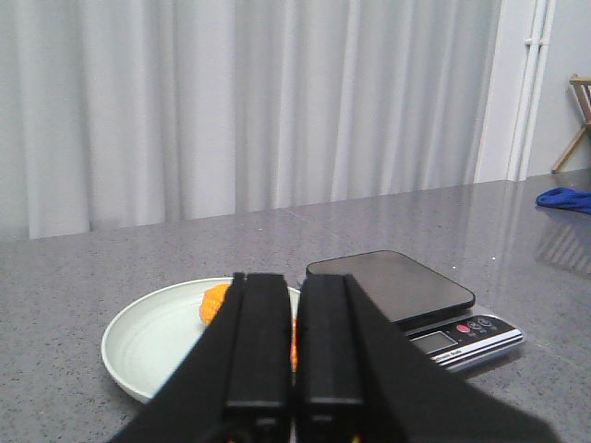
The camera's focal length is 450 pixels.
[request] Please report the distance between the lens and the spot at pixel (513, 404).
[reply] approx. 14.2 inches
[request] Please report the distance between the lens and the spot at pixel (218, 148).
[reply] approx. 30.6 inches
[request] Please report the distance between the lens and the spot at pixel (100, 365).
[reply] approx. 15.3 inches
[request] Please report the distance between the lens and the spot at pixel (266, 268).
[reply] approx. 23.3 inches
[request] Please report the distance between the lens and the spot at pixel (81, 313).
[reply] approx. 18.5 inches
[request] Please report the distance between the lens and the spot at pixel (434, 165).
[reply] approx. 41.7 inches
